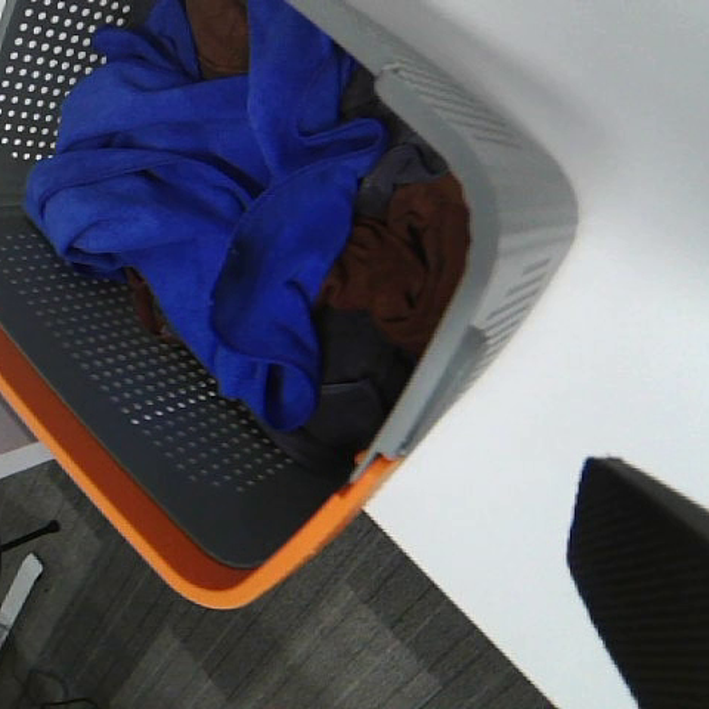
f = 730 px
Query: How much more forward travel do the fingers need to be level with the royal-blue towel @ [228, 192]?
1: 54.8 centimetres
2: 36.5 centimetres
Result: 2: 36.5 centimetres
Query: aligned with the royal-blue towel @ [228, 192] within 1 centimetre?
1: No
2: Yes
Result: 1: No
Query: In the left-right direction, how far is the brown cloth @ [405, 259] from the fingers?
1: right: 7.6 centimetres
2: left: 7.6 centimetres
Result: 1: right: 7.6 centimetres
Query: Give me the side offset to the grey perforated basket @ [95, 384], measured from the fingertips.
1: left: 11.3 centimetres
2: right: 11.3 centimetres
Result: 1: left: 11.3 centimetres
